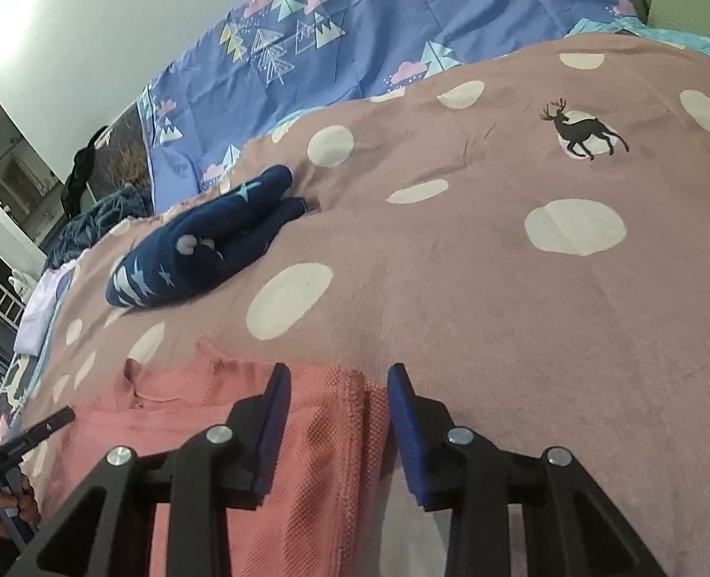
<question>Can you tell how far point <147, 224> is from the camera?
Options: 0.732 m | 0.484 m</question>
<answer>0.732 m</answer>
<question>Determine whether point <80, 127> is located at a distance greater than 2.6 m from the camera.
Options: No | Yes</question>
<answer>No</answer>
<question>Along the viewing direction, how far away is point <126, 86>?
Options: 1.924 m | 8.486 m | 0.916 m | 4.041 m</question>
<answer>0.916 m</answer>
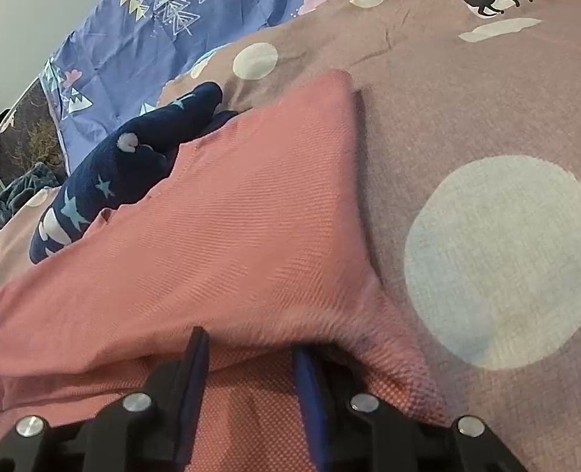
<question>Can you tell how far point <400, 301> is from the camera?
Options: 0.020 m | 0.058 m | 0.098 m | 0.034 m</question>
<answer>0.098 m</answer>
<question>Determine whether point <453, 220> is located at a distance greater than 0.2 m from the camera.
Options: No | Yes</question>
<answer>No</answer>
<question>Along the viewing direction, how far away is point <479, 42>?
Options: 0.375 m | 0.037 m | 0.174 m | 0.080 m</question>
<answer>0.174 m</answer>
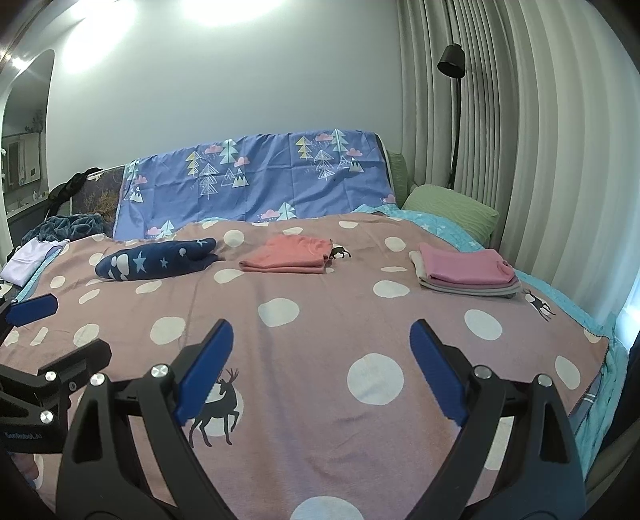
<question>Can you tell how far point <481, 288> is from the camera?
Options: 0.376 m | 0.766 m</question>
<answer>0.376 m</answer>
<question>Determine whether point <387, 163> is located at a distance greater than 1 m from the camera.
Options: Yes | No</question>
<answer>Yes</answer>
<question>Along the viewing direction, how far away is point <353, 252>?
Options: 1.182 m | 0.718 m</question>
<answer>0.718 m</answer>
